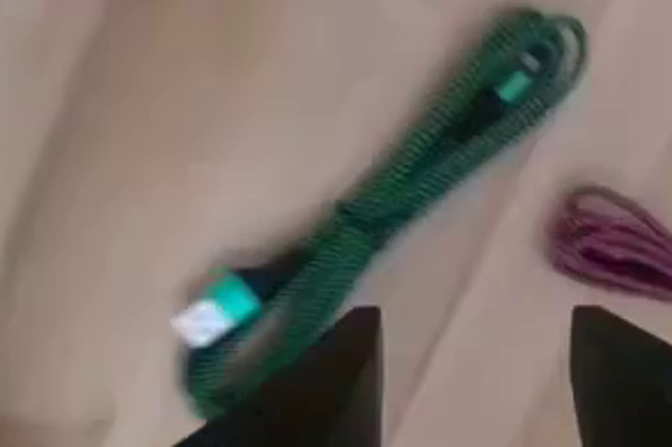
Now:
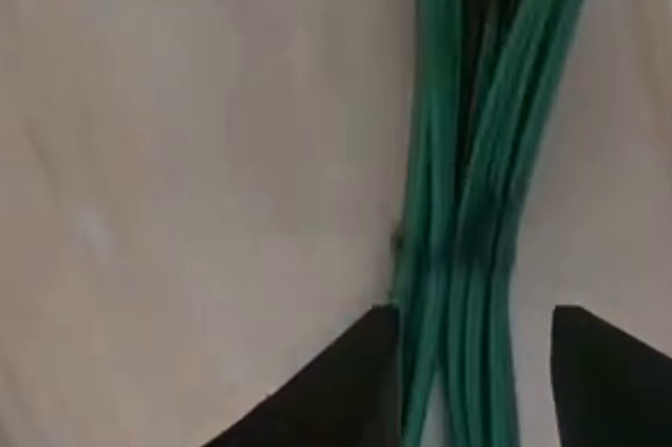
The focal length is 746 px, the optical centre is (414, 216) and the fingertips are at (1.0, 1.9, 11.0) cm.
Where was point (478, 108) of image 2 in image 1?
[419, 176]
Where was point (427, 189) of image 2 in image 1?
[372, 196]
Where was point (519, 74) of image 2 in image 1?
[457, 166]
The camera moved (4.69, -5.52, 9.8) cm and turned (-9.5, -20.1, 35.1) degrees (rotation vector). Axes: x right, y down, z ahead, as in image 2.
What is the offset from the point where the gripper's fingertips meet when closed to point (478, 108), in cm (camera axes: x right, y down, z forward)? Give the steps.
Same point in image 1: (419, 176)
Lens distortion: small
With the camera's turn undone = (419, 176) rotated by (9.5, 20.1, -35.1) degrees = (613, -28)
Disparity in y = -28 - 108 = -136 px
Pixels from centre = -28 - 216 = -244 px
Depth = (focal length × move down - pixels from centre × move ahead) / disparity = (746 × (-5.52) - (-244) × 9.8) / (-136) = (-4117.92 - (-2391.2)) / (-136) = -1726.72 / (-136) = 12.7 cm
Right of the camera = (x - centre x) × depth / focal length = (478 - 414) × 12.7 / 746 = 1.1 cm
Down from the camera = (y - centre y) × depth / focal length = (108 - 216) × 12.7 / 746 = -1.8 cm
Offset = (right, down, depth) - fingertips = (1.1, -1.8, 12.7) - (1.0, 1.9, 11.0) = (0.1, -3.7, 1.7) cm
Between the fingers? no
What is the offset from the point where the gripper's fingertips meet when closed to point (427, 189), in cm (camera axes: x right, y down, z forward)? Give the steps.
Same point in image 1: (372, 196)
Lens distortion: small
With the camera's turn undone = (372, 196) rotated by (9.5, 20.1, -35.1) degrees = (582, 22)
Disparity in y = 22 - 189 = -167 px
Pixels from centre = 22 - 216 = -194 px
Depth = (focal length × move down - pixels from centre × move ahead) / disparity = (746 × (-5.52) - (-194) × 9.8) / (-167) = (-4117.92 - (-1901.2)) / (-167) = -2216.72 / (-167) = 13.3 cm
Right of the camera = (x - centre x) × depth / focal length = (427 - 414) × 13.3 / 746 = 0.2 cm
Down from the camera = (y - centre y) × depth / focal length = (189 - 216) × 13.3 / 746 = -0.5 cm
Offset = (right, down, depth) - fingertips = (0.2, -0.5, 13.3) - (1.0, 1.9, 11.0) = (-0.8, -2.4, 2.3) cm
Between the fingers? no
